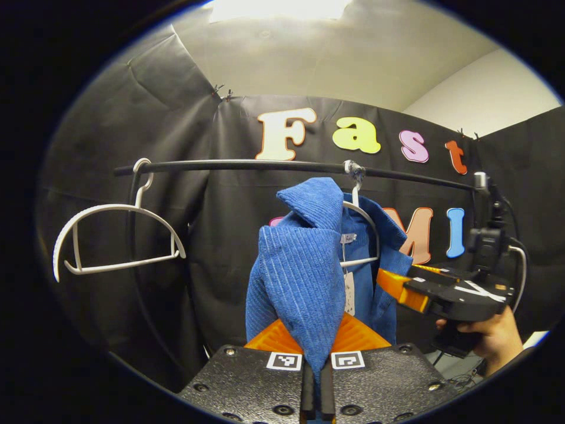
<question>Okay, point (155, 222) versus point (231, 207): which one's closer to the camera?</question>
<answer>Going with point (155, 222).</answer>
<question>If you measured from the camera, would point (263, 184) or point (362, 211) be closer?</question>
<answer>That would be point (362, 211).</answer>
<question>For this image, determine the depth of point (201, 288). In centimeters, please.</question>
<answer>The camera is 63.2 centimeters from point (201, 288).</answer>
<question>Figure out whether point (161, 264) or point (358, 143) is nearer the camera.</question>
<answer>I'd say point (161, 264).</answer>
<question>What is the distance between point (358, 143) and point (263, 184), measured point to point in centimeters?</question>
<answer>Best guess: 45.0 centimeters.</answer>
